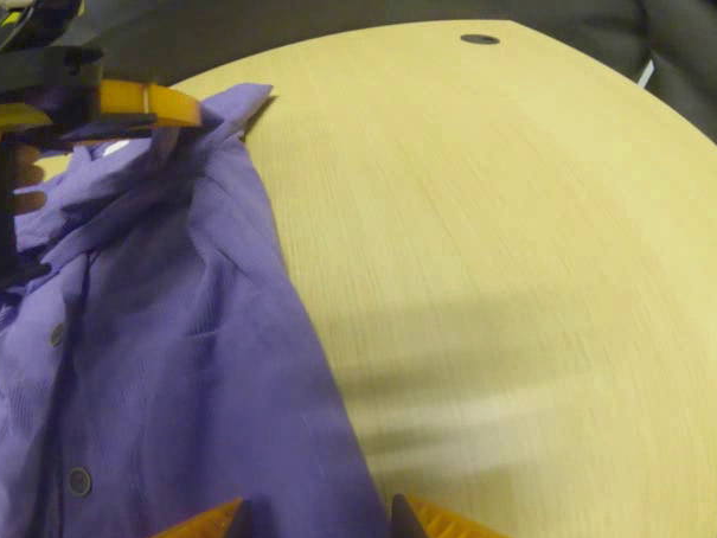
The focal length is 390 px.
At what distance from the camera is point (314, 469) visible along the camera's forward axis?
14.3cm

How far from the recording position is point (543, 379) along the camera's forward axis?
15.8 centimetres

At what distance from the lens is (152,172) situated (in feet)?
0.92

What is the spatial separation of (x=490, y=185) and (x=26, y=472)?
0.40 m

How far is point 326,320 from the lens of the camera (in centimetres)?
19.7

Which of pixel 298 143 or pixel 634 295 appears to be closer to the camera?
pixel 634 295

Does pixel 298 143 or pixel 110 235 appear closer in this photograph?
pixel 110 235

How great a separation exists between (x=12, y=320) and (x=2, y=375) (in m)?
0.07

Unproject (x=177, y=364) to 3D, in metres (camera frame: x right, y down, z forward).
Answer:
(-0.097, 0.056, 0.180)

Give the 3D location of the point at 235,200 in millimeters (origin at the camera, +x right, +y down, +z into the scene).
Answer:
(-81, -55, 244)

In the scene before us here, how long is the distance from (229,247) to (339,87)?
265 millimetres

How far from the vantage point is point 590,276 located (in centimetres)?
18.6

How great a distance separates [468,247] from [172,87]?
60.6 cm

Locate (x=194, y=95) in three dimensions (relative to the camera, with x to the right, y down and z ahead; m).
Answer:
(-0.224, -0.303, 0.466)

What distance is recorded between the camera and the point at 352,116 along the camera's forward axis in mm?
321

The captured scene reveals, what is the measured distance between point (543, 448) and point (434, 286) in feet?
0.35

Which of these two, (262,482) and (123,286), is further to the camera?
(123,286)

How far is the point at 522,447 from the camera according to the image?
14.0 centimetres

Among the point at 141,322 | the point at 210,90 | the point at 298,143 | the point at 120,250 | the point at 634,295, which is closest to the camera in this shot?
the point at 634,295

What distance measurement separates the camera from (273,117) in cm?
35.1

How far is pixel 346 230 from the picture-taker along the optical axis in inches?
9.21

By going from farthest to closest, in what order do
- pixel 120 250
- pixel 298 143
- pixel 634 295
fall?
pixel 298 143
pixel 120 250
pixel 634 295

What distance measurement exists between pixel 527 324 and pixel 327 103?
300 millimetres
